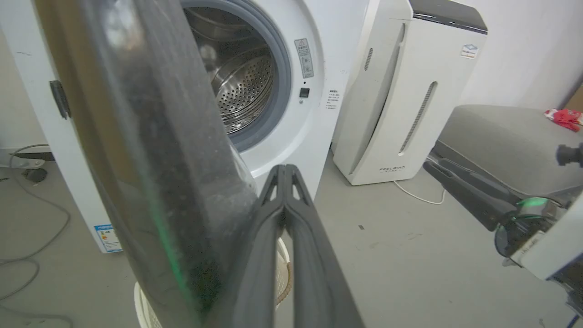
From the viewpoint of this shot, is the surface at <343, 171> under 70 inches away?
Yes
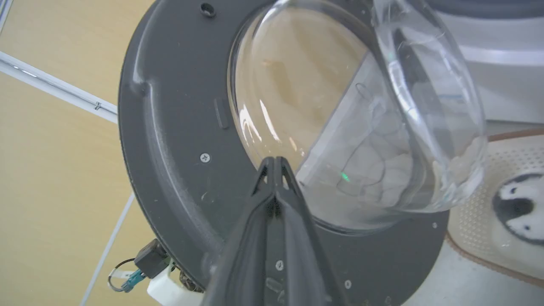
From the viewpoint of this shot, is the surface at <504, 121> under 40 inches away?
Yes
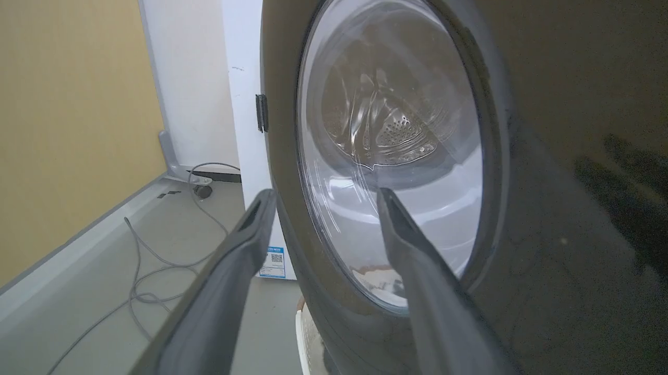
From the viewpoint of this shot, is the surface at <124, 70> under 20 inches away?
No
